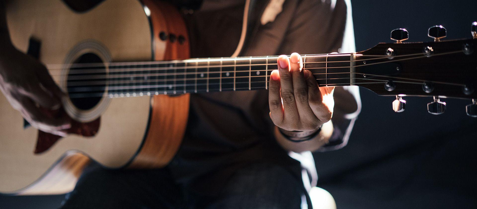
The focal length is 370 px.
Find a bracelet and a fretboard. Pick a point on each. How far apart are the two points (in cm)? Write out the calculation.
Bracelet: at (299, 134), depth ~ 56.5 cm
Fretboard: at (199, 75), depth ~ 52.6 cm
Gap across the image ~ 17.6 cm
Depth gap = 56.5 - 52.6 = 3.9 cm
Distance = sqrt(gap across the image**2 + depth gap**2) = sqrt(17.6**2 + 3.9**2) = 18.0 cm
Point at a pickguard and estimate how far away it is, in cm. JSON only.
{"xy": [74, 129], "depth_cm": 63.2}
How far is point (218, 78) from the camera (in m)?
0.51
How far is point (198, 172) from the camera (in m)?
0.63
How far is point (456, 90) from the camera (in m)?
0.38
